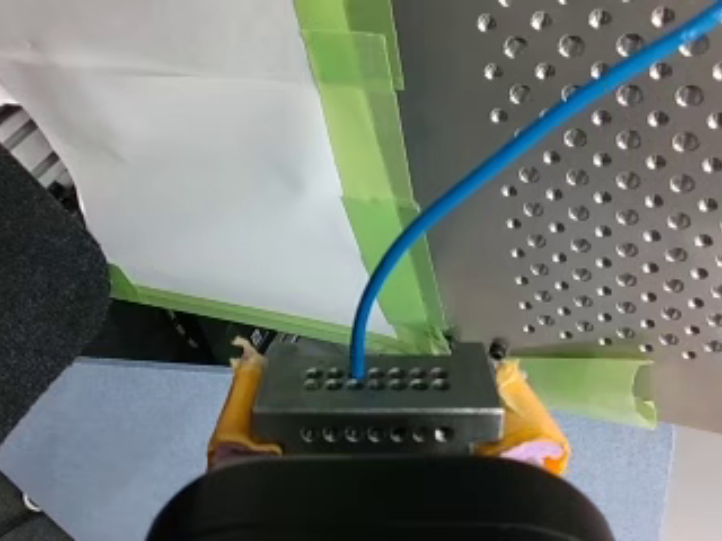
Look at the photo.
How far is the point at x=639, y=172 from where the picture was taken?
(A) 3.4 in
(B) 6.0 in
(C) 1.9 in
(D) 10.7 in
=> D
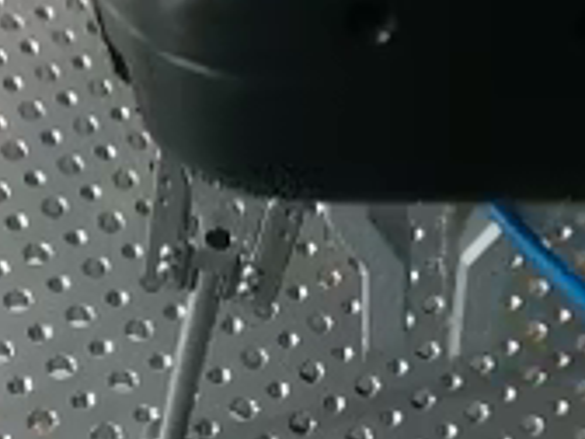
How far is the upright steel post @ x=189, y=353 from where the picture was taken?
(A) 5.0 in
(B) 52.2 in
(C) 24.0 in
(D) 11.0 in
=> D
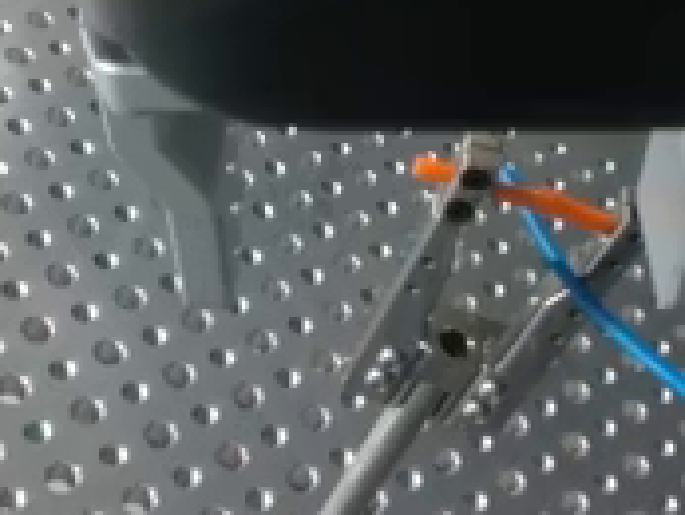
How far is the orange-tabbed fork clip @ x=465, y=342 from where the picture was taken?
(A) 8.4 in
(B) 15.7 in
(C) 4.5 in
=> A
